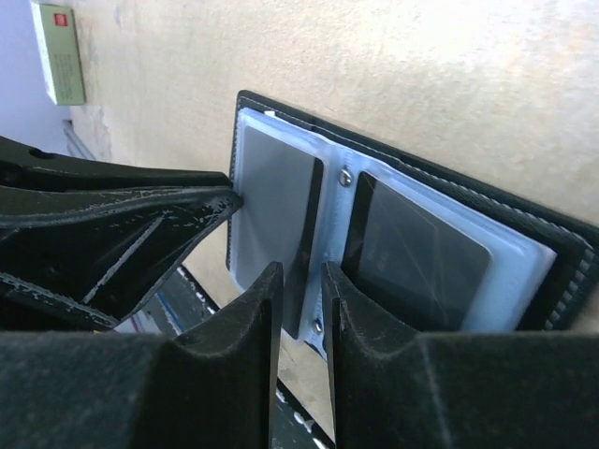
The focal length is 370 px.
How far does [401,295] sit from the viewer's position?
115 millimetres

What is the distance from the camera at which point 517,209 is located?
3.51 inches

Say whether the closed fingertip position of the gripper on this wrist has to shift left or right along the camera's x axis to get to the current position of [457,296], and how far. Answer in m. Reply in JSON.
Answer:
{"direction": "right", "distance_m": 0.042}

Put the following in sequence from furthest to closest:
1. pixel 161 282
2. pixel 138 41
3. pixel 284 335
pixel 138 41
pixel 284 335
pixel 161 282

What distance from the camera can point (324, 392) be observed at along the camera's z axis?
0.595 ft

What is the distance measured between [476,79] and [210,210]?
11.9 centimetres

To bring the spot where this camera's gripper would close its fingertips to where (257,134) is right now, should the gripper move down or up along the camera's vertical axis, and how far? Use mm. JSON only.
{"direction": "up", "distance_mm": 56}

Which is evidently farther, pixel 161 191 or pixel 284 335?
pixel 284 335

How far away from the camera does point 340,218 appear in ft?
0.440

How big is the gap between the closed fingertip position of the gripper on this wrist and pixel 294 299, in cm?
2.0

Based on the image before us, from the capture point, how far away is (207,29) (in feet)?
0.631

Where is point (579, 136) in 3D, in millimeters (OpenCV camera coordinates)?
(59, -20, 78)

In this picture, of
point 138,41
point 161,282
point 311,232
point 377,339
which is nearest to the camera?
point 377,339

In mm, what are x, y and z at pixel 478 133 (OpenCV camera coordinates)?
(45, -25, 95)

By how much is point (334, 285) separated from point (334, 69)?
0.075 meters

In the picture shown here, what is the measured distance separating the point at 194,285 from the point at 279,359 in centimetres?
11.7

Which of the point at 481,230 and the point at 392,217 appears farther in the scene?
the point at 392,217

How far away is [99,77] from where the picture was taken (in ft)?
1.288

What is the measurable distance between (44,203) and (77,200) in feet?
0.034

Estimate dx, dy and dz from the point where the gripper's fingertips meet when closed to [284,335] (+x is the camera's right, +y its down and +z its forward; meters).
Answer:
(-0.010, 0.041, 0.048)

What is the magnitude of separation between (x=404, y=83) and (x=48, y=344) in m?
0.106

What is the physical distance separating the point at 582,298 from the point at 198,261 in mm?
244

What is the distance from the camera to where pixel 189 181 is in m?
0.170

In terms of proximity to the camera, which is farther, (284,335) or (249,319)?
(284,335)

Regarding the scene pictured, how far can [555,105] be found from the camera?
0.080 metres

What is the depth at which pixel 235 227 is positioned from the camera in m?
0.191

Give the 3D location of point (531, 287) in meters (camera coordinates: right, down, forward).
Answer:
(0.052, 0.013, 0.084)
